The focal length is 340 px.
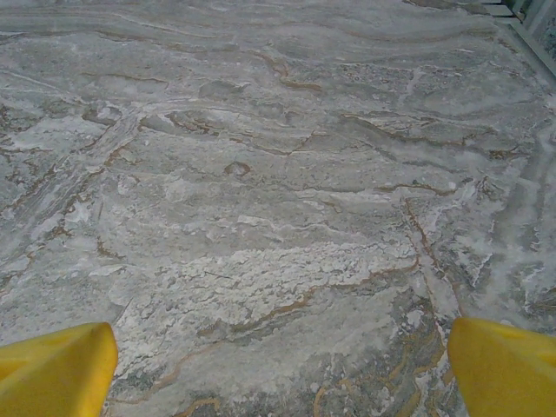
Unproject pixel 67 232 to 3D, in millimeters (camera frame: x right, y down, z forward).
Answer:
(-108, 12, 171)

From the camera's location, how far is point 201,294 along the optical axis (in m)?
0.154

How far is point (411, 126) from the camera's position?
0.734ft

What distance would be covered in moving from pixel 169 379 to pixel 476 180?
191 mm

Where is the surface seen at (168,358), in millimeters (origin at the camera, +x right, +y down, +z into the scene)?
(-45, 61, 138)

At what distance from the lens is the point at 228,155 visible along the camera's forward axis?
20.4 cm

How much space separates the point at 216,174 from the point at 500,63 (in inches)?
9.76

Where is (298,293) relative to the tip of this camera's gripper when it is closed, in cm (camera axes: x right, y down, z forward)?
(0.8, 0.3, 6.2)

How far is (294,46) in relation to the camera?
27.8 centimetres

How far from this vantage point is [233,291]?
0.155 metres

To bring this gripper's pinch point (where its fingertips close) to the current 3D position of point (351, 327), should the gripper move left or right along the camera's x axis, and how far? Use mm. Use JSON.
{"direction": "right", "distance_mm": 30}

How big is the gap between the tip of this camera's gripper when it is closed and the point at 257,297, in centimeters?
6.1

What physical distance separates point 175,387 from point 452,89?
0.850ft

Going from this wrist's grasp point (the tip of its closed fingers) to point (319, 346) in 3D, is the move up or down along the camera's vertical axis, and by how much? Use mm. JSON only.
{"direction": "down", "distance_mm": 22}

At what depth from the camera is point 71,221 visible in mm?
175

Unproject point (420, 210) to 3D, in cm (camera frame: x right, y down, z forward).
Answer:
(7.7, 0.1, 18.4)

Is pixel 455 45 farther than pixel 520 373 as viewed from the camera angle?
Yes

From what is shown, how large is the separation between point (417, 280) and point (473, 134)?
120 mm

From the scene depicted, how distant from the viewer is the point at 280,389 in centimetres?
13.2

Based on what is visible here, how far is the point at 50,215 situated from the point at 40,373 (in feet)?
0.440

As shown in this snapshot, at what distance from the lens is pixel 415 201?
188 mm

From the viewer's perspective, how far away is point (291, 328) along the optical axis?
146 mm

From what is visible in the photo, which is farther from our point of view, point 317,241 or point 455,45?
point 455,45

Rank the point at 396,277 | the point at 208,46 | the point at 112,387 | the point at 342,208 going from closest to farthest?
the point at 112,387
the point at 396,277
the point at 342,208
the point at 208,46

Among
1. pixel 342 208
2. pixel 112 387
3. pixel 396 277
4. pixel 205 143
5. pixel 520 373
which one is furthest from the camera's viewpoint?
pixel 205 143

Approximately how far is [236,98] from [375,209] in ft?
0.407

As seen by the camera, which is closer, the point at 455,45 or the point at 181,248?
the point at 181,248
